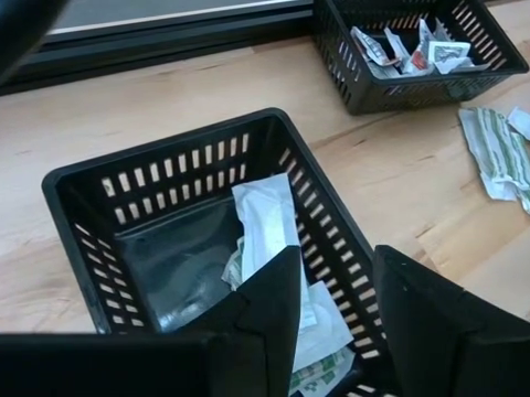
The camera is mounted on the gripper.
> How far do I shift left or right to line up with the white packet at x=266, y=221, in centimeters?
3.2 to the left
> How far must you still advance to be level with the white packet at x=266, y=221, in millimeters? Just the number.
80
